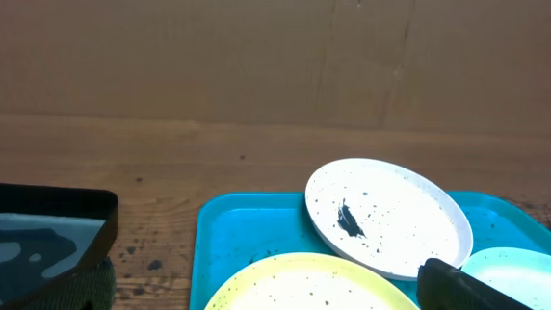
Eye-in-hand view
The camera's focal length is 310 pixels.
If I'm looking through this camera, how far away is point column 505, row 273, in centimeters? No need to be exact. 32 cm
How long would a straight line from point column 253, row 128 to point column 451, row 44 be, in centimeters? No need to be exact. 40 cm
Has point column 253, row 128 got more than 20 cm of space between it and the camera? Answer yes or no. Yes
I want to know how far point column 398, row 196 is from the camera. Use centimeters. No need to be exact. 40 cm
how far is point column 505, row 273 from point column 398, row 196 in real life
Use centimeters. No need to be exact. 13 cm
